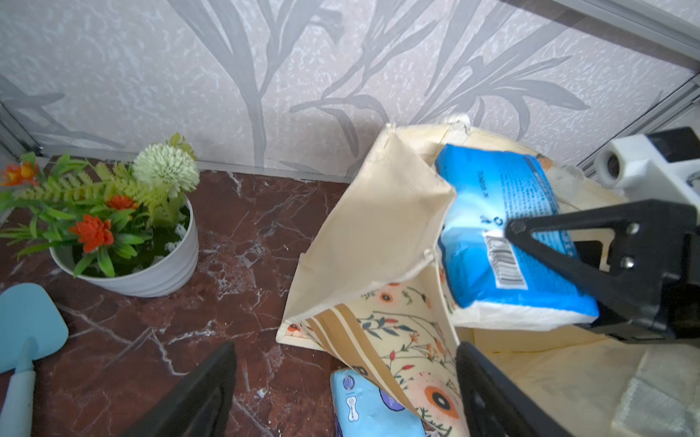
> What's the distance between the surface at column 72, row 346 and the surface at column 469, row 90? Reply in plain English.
Straight-line distance, the surface at column 72, row 346 to the surface at column 469, row 90: 69.3 centimetres.
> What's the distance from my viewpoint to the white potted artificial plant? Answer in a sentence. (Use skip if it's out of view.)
The camera is separated from the white potted artificial plant by 23.8 centimetres.
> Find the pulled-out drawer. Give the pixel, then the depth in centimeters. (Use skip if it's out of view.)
skip
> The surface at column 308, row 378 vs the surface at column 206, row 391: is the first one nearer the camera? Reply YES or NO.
NO
